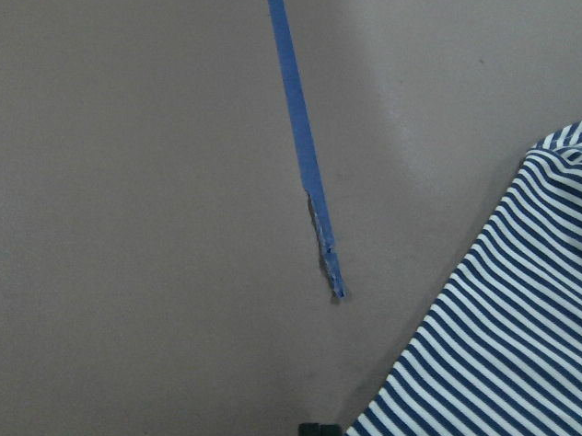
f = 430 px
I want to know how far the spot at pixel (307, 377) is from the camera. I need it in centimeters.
17.3 centimeters
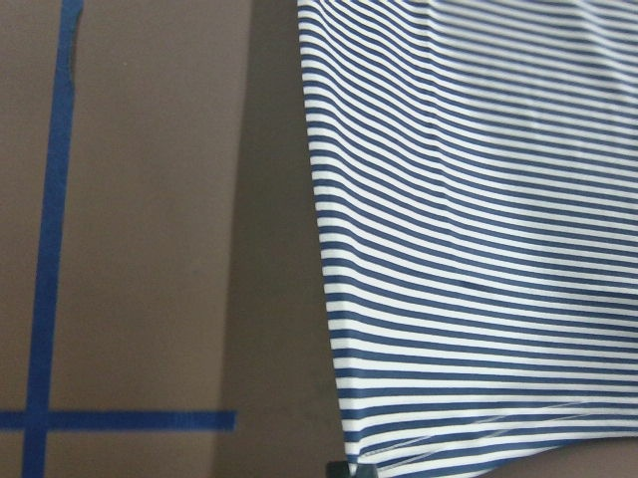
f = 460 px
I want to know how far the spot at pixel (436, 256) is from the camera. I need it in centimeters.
26.0 centimeters
